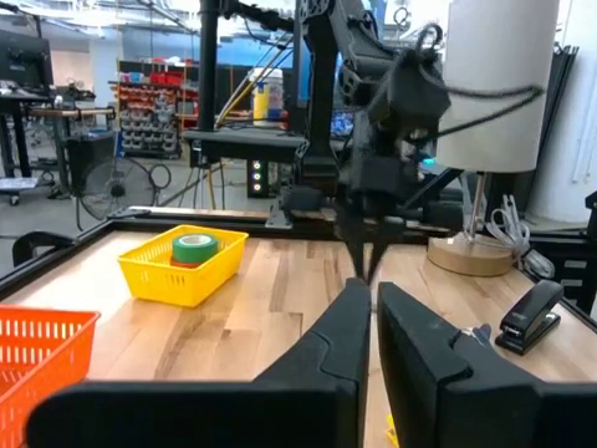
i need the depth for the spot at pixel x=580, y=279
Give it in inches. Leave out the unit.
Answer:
28.4
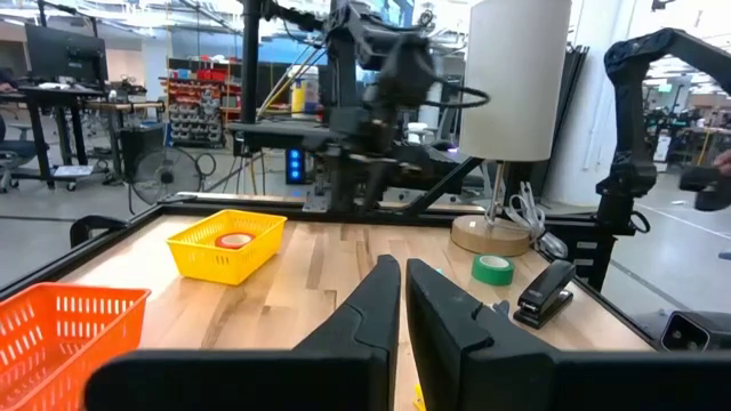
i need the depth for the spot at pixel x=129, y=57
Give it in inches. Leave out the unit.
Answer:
144.4
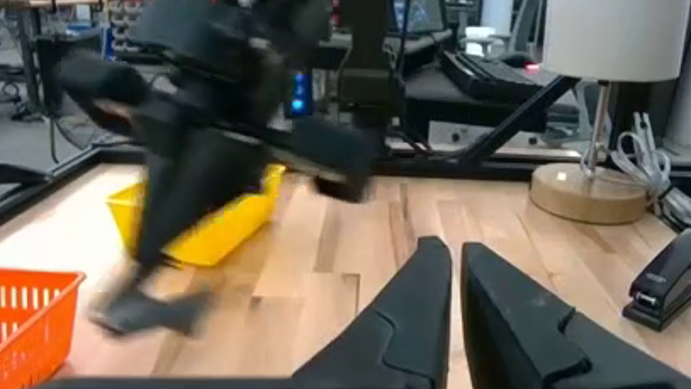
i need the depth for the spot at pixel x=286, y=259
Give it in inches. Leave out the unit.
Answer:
20.0
